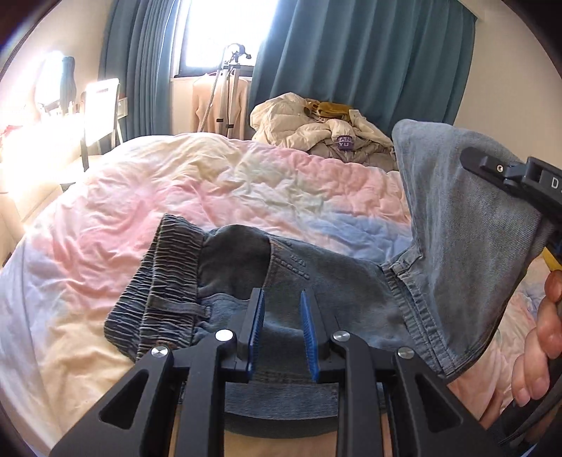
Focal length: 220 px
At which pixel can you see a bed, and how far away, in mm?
x=210, y=196, 407 mm
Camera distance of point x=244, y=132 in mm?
1372 mm
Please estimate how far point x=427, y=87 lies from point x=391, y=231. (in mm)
1682 mm
